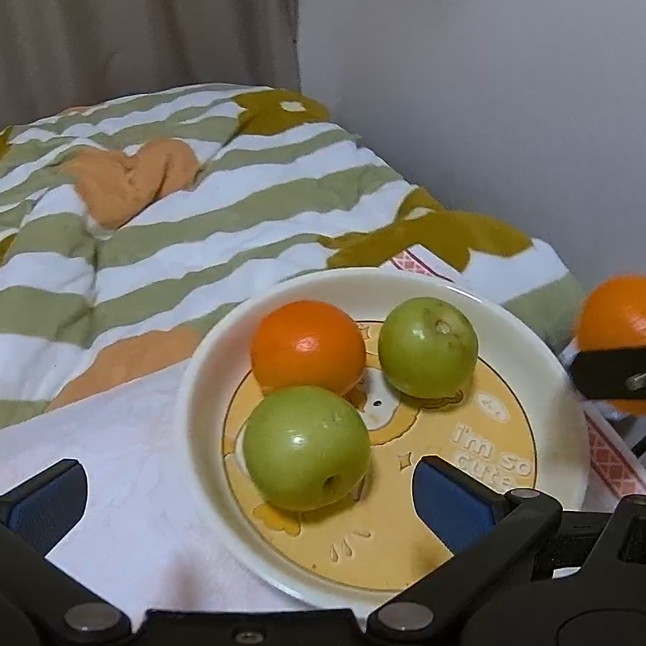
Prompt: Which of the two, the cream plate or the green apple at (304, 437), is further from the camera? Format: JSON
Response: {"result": "cream plate"}

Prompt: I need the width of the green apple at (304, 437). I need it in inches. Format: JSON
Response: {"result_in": 2.0}

